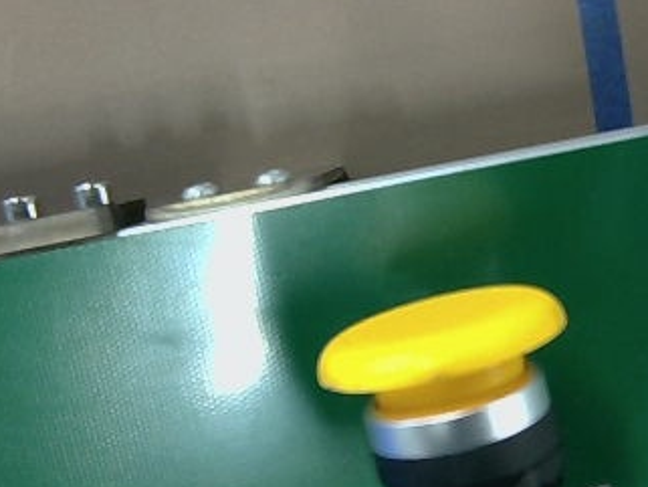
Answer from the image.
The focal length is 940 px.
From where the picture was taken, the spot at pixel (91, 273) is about 19 centimeters away.
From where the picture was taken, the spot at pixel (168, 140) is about 26 centimeters away.
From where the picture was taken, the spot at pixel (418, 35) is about 25 centimeters away.
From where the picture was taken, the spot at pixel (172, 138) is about 26 centimeters away.
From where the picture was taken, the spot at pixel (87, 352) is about 19 centimeters away.
